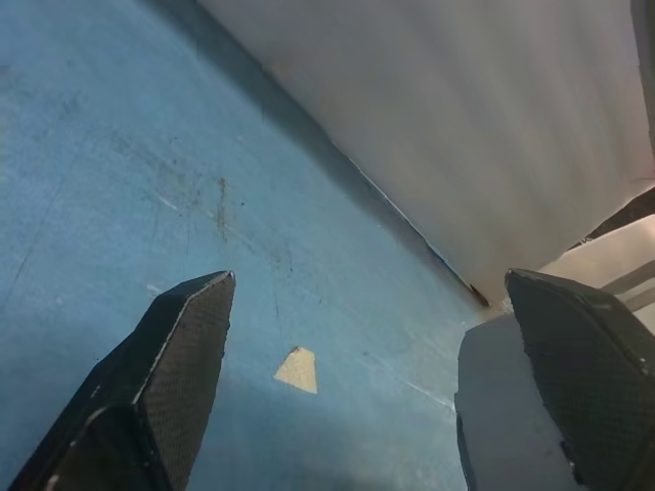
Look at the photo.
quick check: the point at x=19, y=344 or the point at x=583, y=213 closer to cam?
Pretty sure it's the point at x=19, y=344.

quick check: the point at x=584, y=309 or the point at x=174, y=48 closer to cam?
Pretty sure it's the point at x=584, y=309.

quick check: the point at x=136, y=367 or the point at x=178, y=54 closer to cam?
Pretty sure it's the point at x=136, y=367.

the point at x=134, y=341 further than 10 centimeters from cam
no

